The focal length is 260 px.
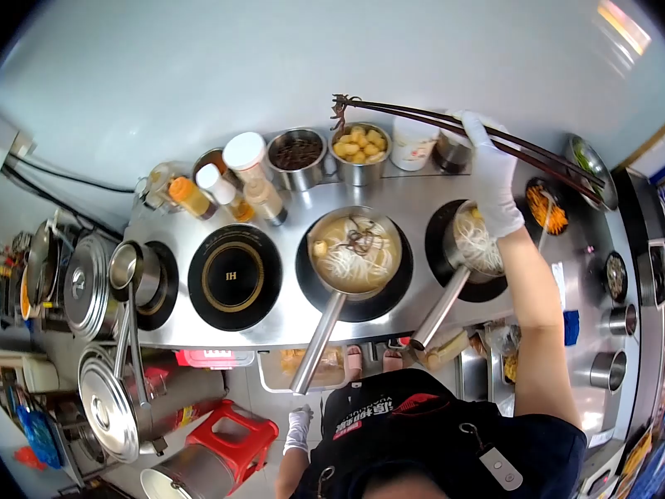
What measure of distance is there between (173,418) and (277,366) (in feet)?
1.725

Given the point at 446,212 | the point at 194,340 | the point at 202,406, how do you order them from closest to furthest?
the point at 446,212, the point at 194,340, the point at 202,406

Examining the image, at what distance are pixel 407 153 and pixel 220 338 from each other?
87.0 cm

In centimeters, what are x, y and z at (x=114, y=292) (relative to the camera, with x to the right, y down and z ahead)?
(-68.2, 12.1, 57.0)

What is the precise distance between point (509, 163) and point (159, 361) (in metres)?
1.411

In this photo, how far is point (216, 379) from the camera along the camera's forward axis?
3.688 ft

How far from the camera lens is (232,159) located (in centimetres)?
59.7

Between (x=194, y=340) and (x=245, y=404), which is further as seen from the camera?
(x=245, y=404)

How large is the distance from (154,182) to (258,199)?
0.406m

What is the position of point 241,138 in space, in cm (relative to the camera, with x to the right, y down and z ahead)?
(-23.8, -29.1, 59.0)

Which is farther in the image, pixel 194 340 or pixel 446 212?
pixel 194 340

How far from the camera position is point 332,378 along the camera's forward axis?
0.861 metres

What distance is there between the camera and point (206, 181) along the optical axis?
1.564 ft

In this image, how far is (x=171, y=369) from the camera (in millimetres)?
908

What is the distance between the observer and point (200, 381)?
99.0cm

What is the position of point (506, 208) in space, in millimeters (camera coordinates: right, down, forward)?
(207, -52, 252)

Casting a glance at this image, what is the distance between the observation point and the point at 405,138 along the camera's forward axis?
0.579m

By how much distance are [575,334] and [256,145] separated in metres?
1.078

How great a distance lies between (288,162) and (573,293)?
37.81 inches

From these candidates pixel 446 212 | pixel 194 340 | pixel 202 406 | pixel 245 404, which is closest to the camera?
pixel 446 212

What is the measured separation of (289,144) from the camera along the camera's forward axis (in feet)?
2.112

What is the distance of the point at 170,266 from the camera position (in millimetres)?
654
